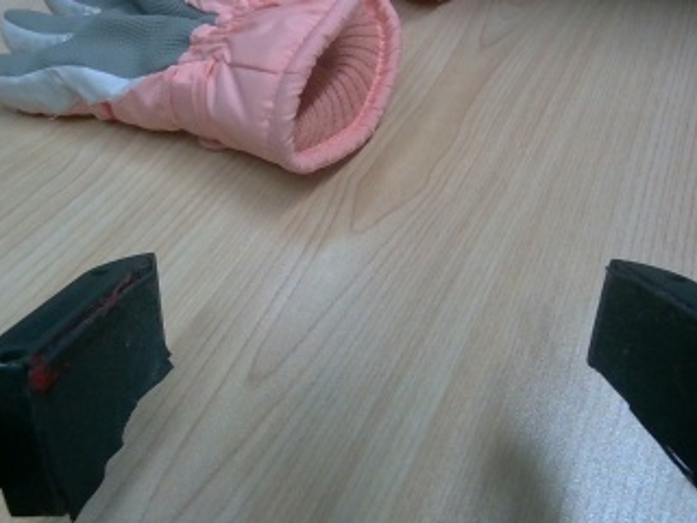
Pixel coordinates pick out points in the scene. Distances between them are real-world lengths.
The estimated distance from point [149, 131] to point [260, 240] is 8.8 centimeters.
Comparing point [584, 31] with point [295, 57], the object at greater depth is point [584, 31].
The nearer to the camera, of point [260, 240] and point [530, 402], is point [530, 402].
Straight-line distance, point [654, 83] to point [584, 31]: 4.9 centimeters.
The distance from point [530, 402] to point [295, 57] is 12.2 centimeters.
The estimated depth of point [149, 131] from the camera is 20.5 centimeters.
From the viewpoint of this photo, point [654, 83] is 19.9 centimeters away.
